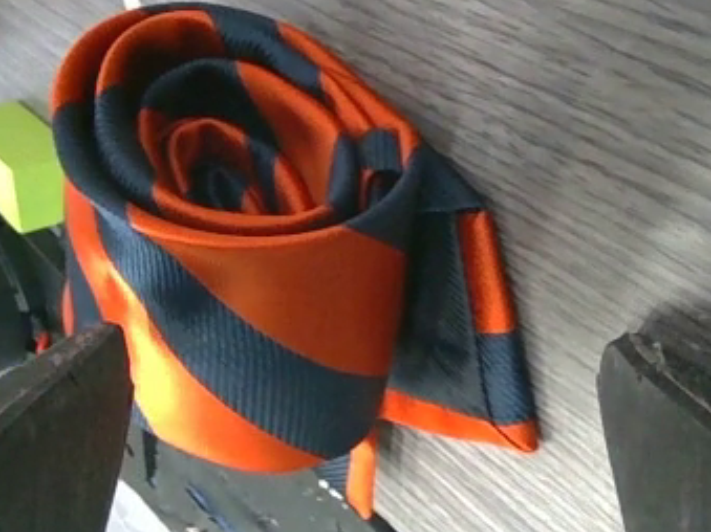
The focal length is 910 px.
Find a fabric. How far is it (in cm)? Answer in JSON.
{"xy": [284, 258], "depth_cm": 14.3}
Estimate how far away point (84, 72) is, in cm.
16.1
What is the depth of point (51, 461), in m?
0.115
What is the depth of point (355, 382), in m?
0.163
